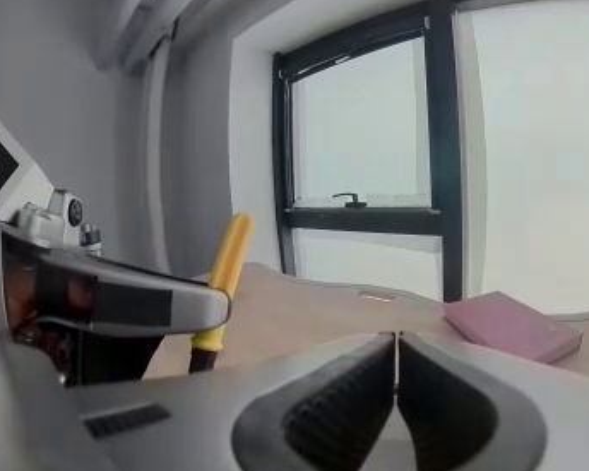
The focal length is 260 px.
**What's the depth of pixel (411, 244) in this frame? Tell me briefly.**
Roughly 963 millimetres.

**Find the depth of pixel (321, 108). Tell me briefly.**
Its depth is about 1208 millimetres.

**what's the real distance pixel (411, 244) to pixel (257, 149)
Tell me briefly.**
Around 882 millimetres, point to point.

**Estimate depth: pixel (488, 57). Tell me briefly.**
Depth: 612 millimetres.

